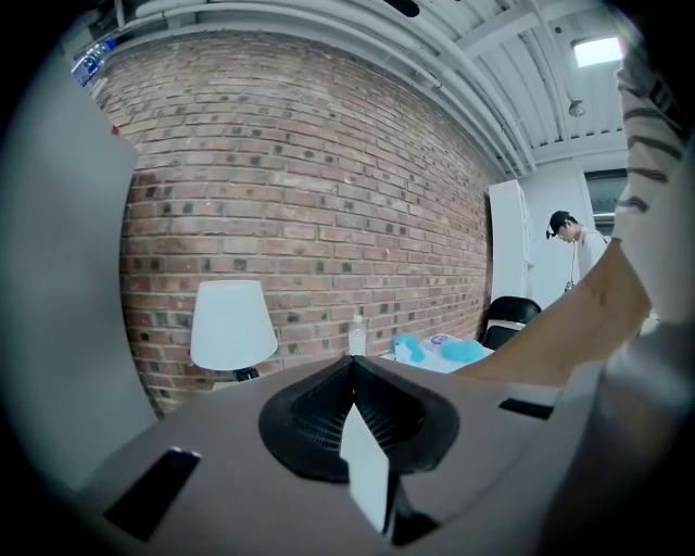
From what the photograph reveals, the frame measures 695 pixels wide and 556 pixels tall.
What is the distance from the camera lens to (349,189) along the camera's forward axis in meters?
0.592

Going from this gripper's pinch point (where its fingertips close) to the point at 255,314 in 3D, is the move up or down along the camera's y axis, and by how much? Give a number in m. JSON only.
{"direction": "down", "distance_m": 0.037}

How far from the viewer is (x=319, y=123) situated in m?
0.517

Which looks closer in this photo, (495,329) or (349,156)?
(349,156)

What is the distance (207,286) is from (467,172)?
165.1 cm

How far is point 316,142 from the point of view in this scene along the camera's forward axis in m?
0.521

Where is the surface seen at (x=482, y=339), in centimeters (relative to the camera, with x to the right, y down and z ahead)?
(128.2, 62.6, 125.7)

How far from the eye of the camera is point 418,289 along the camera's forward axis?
0.783m

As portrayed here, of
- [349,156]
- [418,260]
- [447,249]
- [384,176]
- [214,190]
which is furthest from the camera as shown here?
[447,249]

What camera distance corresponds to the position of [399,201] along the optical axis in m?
0.701

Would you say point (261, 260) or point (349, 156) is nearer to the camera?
point (261, 260)

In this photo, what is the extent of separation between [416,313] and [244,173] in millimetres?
933

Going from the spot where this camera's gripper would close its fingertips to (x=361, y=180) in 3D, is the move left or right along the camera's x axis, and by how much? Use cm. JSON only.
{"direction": "right", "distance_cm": 4.1}

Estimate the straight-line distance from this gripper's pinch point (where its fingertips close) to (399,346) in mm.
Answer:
684

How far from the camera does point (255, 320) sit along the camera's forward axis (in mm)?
328

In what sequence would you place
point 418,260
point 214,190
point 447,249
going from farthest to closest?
point 447,249 → point 418,260 → point 214,190

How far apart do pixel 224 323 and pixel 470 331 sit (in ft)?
5.025

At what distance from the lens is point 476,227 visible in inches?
41.48

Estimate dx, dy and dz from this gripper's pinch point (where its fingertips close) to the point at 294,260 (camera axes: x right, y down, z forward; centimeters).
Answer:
(-18.6, -10.0, 41.4)

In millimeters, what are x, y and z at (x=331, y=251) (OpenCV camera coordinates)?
(-61, -82, 580)

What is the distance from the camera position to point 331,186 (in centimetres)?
56.1

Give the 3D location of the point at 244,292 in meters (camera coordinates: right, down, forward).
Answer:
(-0.227, 0.040, 0.322)

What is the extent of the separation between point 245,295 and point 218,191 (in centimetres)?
36.5

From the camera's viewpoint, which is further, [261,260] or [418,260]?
[418,260]

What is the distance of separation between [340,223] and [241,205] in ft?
1.112

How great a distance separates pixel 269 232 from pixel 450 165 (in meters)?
1.191

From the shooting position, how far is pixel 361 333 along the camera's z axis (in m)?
0.579
